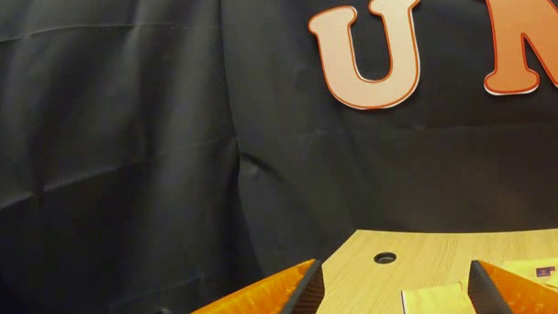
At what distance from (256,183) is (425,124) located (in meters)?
0.510

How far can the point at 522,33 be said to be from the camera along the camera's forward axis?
1.271 ft

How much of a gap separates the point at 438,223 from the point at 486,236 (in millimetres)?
136

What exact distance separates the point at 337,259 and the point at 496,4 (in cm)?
78.1

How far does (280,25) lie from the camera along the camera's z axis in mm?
785

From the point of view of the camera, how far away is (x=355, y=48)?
0.666 meters

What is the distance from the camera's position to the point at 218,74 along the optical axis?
0.877 m

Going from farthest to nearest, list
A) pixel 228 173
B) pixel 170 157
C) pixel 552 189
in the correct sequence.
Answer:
pixel 228 173, pixel 170 157, pixel 552 189

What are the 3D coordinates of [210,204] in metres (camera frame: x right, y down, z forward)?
(-0.199, 0.146, 0.805)

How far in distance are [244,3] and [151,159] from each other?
59.1 cm

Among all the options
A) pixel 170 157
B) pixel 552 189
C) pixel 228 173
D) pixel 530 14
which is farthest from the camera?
pixel 228 173

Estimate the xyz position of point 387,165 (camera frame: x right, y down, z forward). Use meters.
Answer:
(0.275, 0.027, 0.710)

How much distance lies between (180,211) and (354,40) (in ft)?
2.178

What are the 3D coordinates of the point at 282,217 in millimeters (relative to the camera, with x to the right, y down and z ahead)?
(2, 198, 857)

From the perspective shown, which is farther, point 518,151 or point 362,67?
point 362,67

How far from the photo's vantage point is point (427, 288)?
0.471 metres

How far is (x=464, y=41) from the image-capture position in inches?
19.17

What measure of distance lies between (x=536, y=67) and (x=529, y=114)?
0.393 feet

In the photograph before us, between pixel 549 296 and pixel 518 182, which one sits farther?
pixel 518 182

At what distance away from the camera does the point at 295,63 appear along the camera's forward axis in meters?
0.785

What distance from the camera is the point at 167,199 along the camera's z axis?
2.374ft

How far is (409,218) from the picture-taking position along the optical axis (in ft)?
2.330

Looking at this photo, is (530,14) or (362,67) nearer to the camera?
(530,14)
